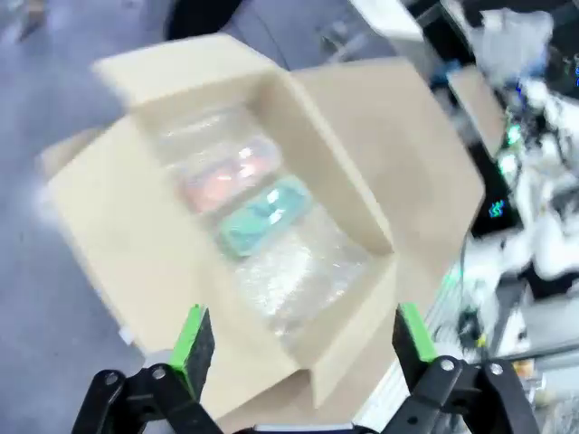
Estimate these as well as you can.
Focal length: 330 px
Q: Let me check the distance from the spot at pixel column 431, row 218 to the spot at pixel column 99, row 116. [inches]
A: Roughly 53.0 in.
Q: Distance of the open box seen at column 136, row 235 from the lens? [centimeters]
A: It's 30.8 cm away.
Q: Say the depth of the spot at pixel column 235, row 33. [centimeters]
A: Maybe 172.9 cm.
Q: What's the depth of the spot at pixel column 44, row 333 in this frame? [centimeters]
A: About 88.4 cm from the camera.
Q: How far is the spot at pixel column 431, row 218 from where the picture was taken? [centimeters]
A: Depth: 78.1 cm.
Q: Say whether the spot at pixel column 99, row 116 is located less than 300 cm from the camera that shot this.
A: Yep.
